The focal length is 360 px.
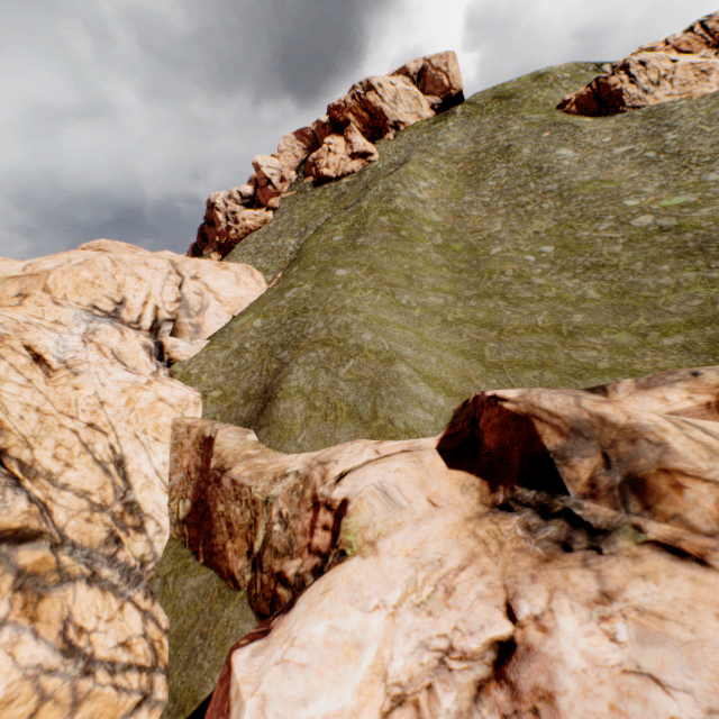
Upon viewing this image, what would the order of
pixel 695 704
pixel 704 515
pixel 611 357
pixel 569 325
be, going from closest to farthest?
1. pixel 695 704
2. pixel 704 515
3. pixel 611 357
4. pixel 569 325

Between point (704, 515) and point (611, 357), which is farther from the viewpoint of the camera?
point (611, 357)

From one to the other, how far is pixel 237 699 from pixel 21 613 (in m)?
6.31

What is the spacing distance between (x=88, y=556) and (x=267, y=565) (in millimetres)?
5427

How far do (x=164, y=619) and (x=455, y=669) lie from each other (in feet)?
33.9

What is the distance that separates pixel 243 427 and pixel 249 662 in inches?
441

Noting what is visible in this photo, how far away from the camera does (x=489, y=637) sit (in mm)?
6590

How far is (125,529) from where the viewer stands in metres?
13.5

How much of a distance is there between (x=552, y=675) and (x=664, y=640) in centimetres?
181

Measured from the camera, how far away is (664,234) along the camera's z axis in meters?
21.4

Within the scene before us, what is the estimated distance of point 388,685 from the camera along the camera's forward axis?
249 inches

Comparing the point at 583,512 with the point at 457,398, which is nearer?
the point at 583,512

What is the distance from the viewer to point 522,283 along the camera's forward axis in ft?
74.6

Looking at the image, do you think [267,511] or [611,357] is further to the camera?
[611,357]

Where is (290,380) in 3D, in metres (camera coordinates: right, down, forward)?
(-3.38, 1.02, 17.61)

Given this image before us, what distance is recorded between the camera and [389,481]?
1075 centimetres

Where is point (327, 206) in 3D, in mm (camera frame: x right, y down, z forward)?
(-5071, -24287, 56938)

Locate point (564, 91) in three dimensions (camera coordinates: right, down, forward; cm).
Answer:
(3210, -4195, 5628)

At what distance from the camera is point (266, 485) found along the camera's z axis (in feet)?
41.7

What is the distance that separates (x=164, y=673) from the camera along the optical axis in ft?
34.3

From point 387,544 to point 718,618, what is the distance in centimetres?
623

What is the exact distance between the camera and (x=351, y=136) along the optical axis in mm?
65125

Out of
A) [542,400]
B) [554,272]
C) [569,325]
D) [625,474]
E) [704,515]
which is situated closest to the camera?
[704,515]
